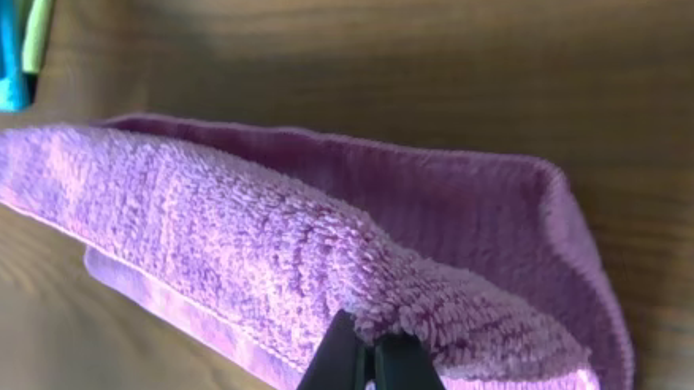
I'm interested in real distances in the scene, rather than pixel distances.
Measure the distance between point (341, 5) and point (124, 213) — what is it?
0.130m

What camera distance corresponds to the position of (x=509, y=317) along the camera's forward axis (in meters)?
0.116

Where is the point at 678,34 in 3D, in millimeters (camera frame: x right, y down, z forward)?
(99, -48, 146)

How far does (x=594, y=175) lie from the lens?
0.531 feet

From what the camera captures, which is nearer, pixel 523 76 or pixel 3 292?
pixel 523 76

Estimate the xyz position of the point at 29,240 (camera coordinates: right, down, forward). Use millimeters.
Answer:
(-279, 39, 462)

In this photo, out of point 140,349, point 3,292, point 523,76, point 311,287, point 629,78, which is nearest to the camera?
point 311,287

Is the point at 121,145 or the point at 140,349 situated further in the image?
the point at 140,349

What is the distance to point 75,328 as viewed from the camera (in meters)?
0.397

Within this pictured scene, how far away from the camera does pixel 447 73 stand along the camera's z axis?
0.196 m

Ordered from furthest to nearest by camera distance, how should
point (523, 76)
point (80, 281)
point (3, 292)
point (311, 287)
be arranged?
point (3, 292) > point (80, 281) > point (523, 76) > point (311, 287)

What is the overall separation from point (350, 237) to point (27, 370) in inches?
17.70

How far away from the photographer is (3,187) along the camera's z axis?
0.248m

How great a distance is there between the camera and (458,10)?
0.193 m

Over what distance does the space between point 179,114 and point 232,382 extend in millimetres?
157

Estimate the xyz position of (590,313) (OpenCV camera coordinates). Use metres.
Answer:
(0.074, 0.036, 0.157)

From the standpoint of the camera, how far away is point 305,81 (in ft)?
0.810

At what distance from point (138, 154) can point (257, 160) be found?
0.225 feet

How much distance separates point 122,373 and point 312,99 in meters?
0.234

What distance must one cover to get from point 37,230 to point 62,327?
0.310 feet

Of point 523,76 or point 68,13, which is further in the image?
point 68,13

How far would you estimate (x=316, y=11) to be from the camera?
0.797 feet

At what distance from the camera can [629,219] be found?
0.510ft
